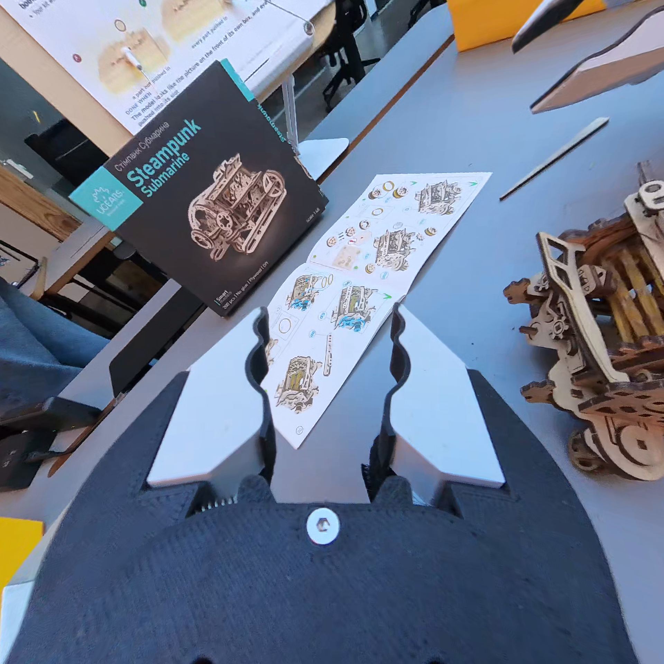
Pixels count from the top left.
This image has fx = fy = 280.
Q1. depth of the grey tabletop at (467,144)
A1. The depth is 30.6 centimeters.

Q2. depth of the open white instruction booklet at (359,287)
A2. The depth is 26.3 centimeters.

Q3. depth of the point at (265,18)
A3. The depth is 31.9 centimeters.

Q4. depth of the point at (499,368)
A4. The depth is 17.6 centimeters.

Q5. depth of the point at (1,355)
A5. The depth is 65.0 centimeters.

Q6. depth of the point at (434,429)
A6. The depth is 7.2 centimeters.

